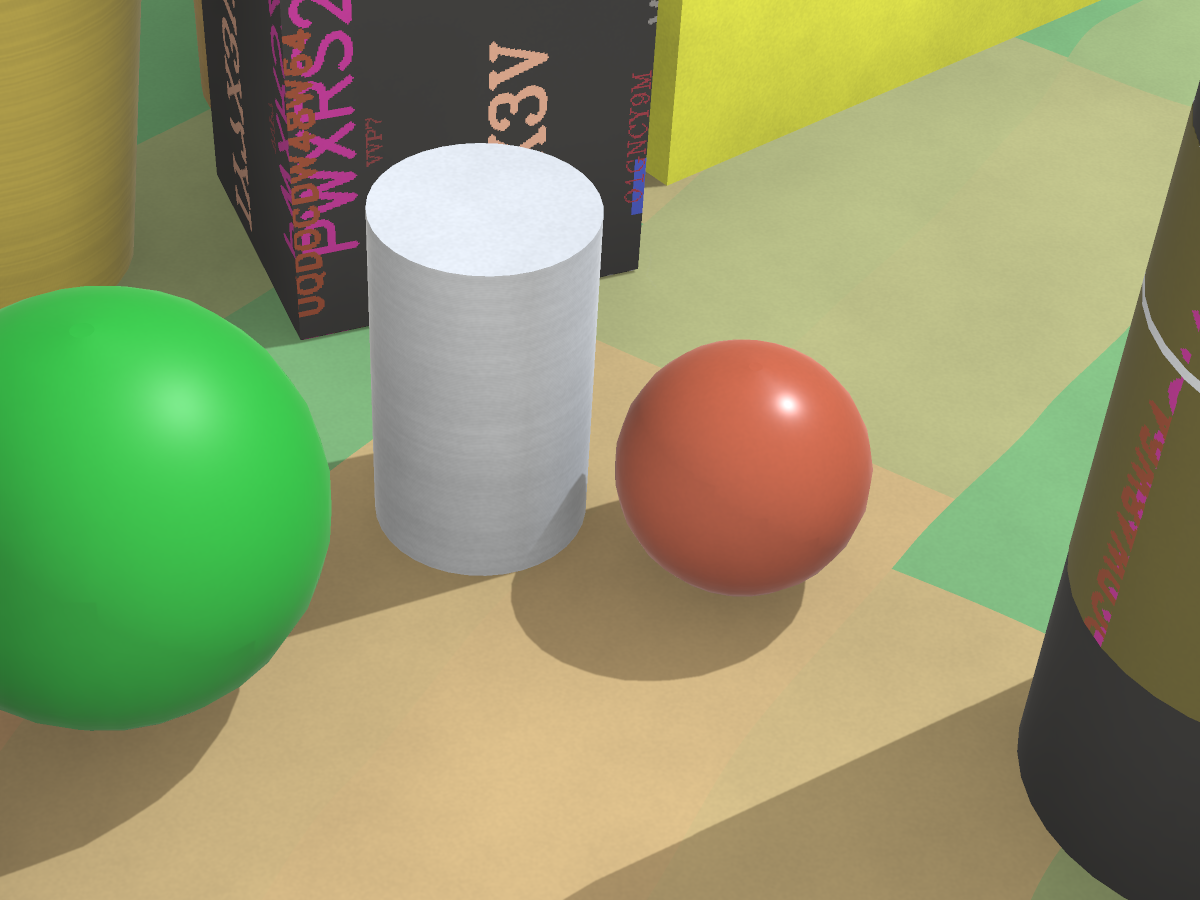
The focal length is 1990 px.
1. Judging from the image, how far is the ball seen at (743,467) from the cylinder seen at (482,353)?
about 0.044m
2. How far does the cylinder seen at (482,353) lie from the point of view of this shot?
about 0.309m
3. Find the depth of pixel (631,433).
about 0.324m
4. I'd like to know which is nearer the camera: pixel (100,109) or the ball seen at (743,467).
the ball seen at (743,467)
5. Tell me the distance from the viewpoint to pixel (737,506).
about 0.312m
